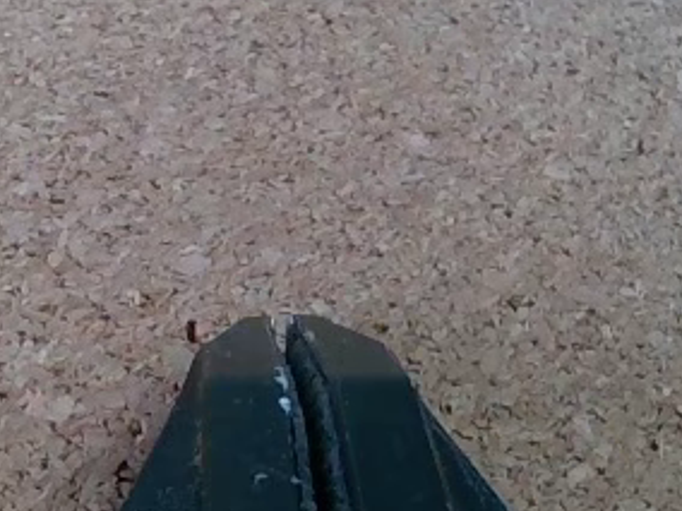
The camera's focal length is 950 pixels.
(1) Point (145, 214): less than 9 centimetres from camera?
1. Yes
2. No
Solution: 2
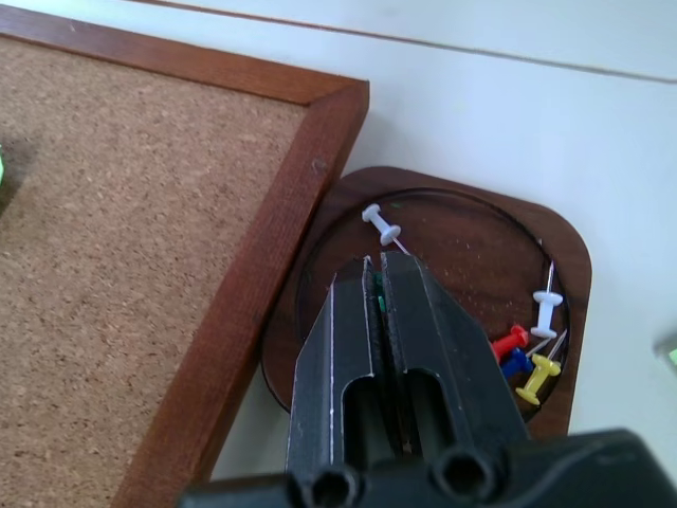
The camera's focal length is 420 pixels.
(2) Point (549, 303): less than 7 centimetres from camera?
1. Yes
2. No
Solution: 2
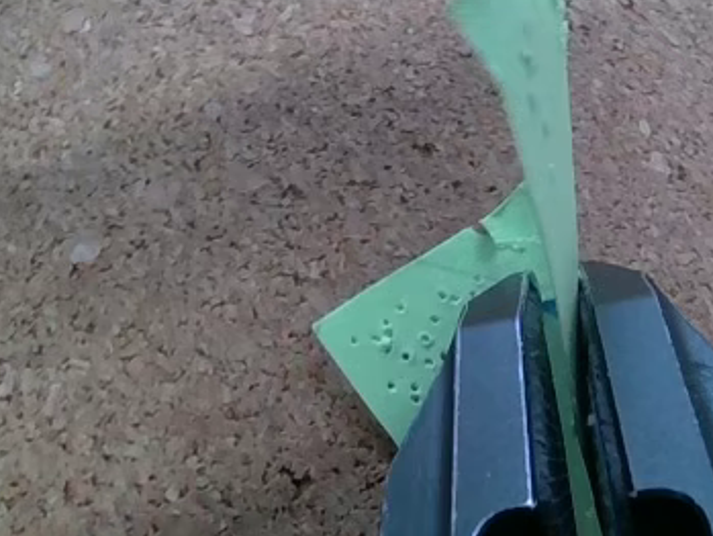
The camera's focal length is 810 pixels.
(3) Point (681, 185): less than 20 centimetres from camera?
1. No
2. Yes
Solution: 2
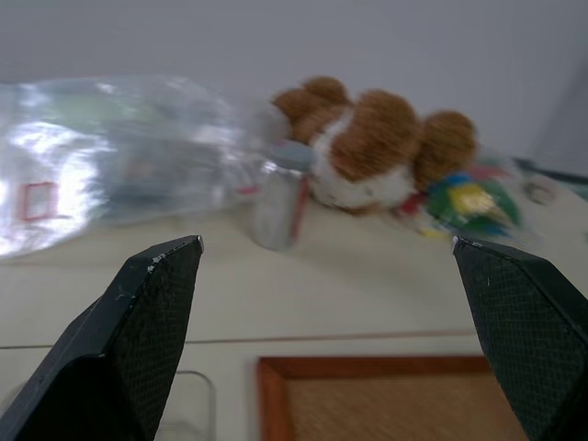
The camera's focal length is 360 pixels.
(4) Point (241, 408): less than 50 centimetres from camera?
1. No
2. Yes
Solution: 2
